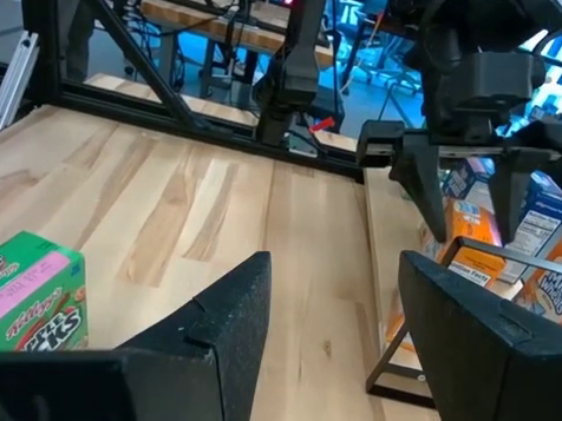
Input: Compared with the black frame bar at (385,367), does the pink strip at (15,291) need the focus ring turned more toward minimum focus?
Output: yes
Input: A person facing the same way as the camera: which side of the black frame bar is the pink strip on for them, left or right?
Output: left
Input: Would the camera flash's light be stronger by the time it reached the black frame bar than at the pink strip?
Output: no
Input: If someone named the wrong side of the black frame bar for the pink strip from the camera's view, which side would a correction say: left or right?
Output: left
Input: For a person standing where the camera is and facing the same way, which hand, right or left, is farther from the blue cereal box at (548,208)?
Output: left
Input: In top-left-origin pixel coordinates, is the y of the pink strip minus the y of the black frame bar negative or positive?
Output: negative
